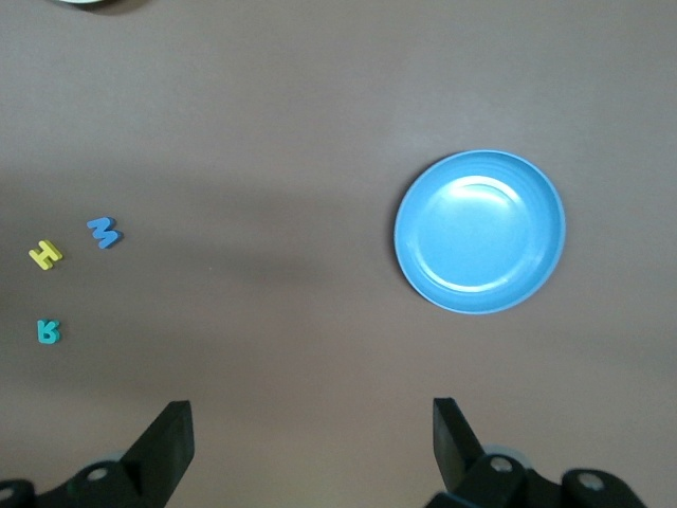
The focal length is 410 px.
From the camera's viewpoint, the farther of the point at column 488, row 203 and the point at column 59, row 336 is the point at column 59, row 336.
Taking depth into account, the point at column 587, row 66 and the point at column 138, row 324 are 645 millimetres apart.
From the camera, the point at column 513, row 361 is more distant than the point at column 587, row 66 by 80 millimetres.
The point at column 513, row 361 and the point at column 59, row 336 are 624 millimetres apart.
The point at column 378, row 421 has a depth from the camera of 569 millimetres.
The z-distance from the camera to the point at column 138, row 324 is 560 millimetres.
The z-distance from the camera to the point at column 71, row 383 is 587 millimetres.
